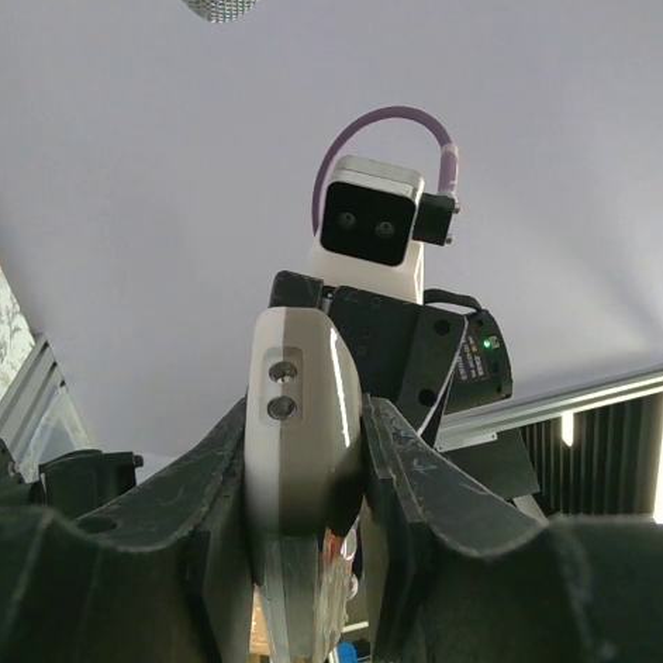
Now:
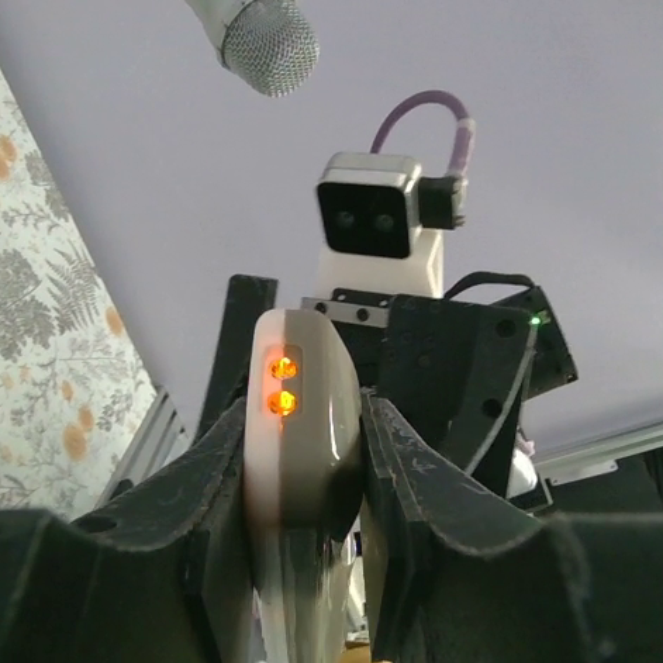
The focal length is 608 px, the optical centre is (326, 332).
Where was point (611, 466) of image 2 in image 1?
[492, 437]
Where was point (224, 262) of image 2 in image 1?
[121, 207]
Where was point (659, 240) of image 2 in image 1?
[562, 224]
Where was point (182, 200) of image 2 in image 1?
[76, 128]
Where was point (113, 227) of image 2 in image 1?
out of view
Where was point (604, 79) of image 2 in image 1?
[532, 57]
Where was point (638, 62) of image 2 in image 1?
[565, 45]
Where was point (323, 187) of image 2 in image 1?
moved
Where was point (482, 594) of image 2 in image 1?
on the gripper
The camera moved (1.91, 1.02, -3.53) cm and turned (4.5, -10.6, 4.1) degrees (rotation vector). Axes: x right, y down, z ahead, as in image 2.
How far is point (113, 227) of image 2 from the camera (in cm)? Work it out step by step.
Match in image 1: out of view, so can't triangulate
Estimated depth: about 79.3 cm
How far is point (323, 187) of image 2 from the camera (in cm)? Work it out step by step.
Match in image 1: it moved, so can't triangulate
Estimated depth: about 26.0 cm
